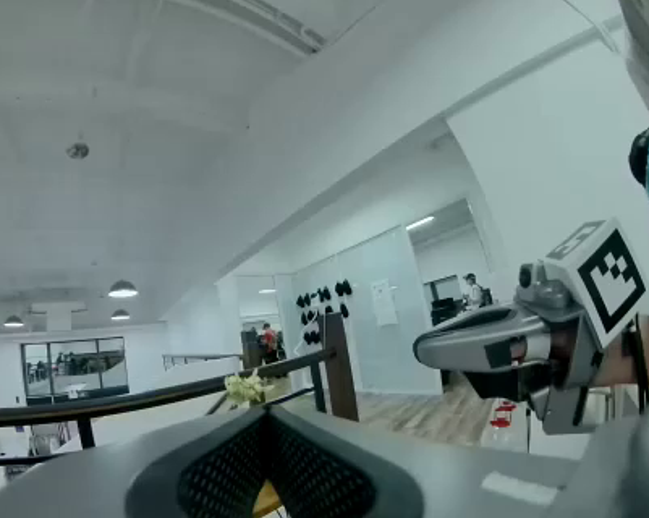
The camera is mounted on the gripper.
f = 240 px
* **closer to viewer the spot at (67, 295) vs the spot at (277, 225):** the spot at (277, 225)
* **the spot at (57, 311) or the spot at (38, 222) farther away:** the spot at (57, 311)
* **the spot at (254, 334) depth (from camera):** 9.3 feet
